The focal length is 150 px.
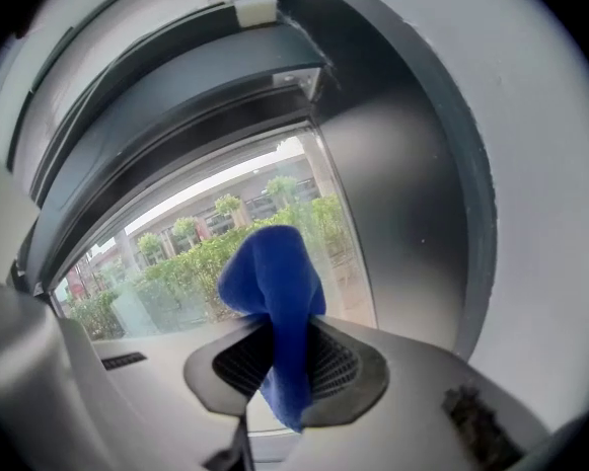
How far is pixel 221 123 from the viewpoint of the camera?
10.6 cm

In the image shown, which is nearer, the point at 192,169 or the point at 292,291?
the point at 292,291

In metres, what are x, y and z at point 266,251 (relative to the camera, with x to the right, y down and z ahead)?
(-0.018, 0.010, 0.097)

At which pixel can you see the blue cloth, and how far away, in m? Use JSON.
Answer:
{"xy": [273, 282], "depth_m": 0.092}

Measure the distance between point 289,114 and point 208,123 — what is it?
7.2 cm

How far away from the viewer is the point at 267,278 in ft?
0.306

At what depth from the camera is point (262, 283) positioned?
94mm

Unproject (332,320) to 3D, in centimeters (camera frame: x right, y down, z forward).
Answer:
(2.3, 5.1, 8.4)

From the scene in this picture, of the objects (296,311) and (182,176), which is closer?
(296,311)

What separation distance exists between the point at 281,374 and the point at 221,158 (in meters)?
0.206

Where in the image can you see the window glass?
(208, 251)

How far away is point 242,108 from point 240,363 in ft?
0.590

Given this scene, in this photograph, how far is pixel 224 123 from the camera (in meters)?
0.107

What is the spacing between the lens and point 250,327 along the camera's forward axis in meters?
0.077

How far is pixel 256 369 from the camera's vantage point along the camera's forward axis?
7.7 cm

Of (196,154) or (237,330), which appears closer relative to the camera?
(237,330)

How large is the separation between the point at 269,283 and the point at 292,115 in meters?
0.145

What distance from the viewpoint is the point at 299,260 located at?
96 mm

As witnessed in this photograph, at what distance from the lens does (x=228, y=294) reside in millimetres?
104
